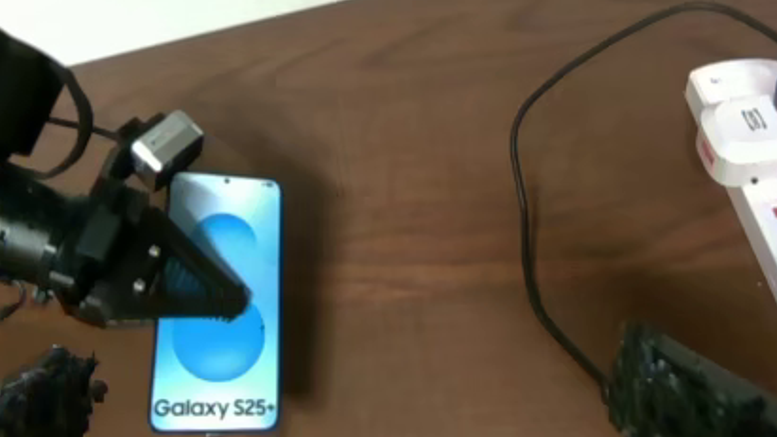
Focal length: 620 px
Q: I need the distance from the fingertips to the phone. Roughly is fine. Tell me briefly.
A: Measured from the fingertips, the phone is 11 in away.
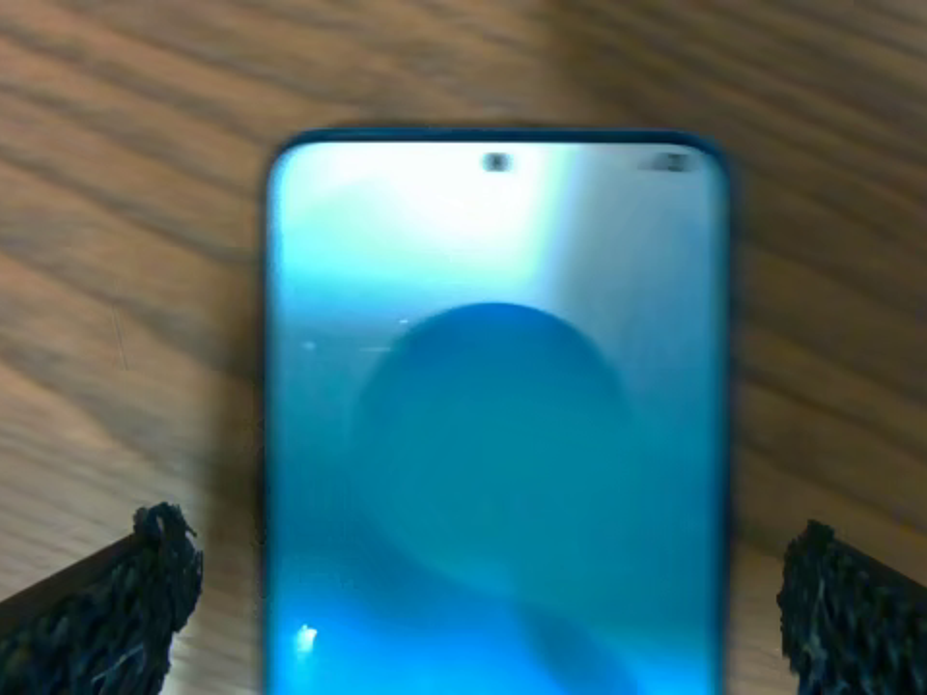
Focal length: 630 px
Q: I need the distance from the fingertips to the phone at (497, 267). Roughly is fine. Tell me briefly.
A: Measured from the fingertips, the phone is 2 in away.
